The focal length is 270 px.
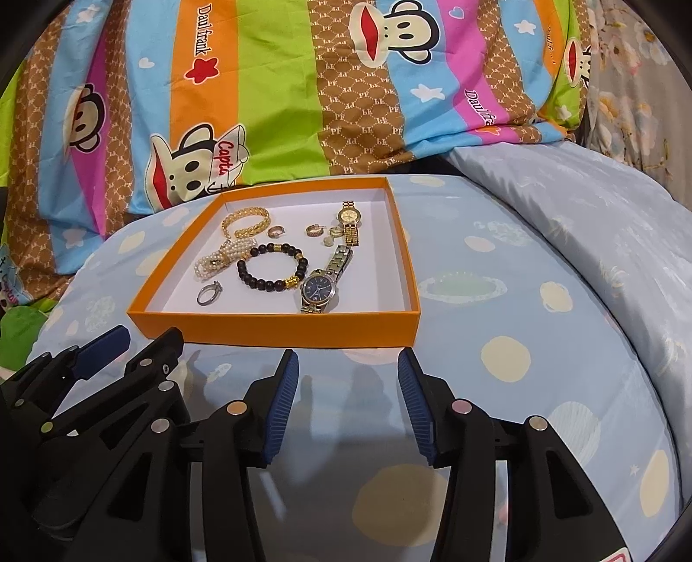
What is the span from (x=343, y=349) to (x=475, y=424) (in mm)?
105

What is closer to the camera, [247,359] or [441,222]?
[247,359]

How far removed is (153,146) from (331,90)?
339 millimetres

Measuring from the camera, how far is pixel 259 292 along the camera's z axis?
20.3cm

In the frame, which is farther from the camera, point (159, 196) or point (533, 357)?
point (159, 196)

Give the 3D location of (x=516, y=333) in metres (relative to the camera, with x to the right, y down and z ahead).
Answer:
(0.115, 0.029, 0.156)

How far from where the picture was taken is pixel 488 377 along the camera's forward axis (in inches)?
5.36

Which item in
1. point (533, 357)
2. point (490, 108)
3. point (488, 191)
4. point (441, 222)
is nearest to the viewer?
point (533, 357)

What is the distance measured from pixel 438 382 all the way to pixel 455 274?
135 millimetres

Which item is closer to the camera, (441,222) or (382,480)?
(382,480)

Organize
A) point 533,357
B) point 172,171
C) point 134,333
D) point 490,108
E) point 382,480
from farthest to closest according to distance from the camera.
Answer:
1. point 490,108
2. point 172,171
3. point 134,333
4. point 533,357
5. point 382,480

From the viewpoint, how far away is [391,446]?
0.378 ft

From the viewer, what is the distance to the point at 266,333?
0.15 metres

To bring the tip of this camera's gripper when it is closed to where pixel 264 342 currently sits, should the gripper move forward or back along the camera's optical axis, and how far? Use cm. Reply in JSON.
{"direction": "forward", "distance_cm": 3.0}

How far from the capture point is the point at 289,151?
389mm

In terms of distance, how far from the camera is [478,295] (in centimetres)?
18.4

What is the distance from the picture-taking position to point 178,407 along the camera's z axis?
3.07 inches

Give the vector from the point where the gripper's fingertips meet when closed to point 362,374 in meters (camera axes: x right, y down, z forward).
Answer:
(0.007, 0.011, 0.018)

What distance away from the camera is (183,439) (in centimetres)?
6.0

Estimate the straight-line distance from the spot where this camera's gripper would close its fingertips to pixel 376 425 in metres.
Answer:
0.04

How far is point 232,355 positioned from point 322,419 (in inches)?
2.89

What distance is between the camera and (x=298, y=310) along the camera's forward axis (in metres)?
0.19

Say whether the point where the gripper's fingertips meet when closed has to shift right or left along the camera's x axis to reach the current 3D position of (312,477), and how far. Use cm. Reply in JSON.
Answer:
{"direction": "left", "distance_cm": 1.8}

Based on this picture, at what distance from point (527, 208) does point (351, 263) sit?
0.710 feet

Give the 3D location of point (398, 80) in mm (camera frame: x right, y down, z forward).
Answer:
(96, -398, 385)

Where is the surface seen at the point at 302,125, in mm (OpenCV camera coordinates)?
(-78, -283, 390)

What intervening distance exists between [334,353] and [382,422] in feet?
0.17
